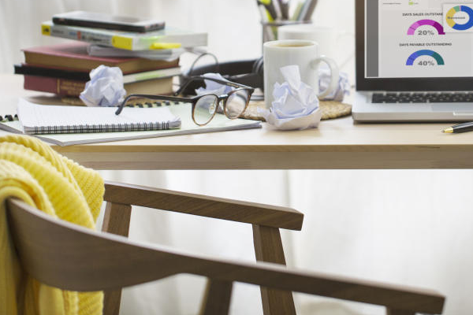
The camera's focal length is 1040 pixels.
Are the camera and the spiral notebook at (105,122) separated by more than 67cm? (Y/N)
Y.

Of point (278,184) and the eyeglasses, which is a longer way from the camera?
Point (278,184).

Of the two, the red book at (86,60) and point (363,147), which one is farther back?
The red book at (86,60).

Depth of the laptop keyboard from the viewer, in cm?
About 149cm.

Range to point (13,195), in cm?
About 105cm.

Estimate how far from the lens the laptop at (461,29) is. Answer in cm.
About 154cm.

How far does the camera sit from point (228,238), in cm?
About 196cm.

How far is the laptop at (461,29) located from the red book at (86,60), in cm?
About 56cm.

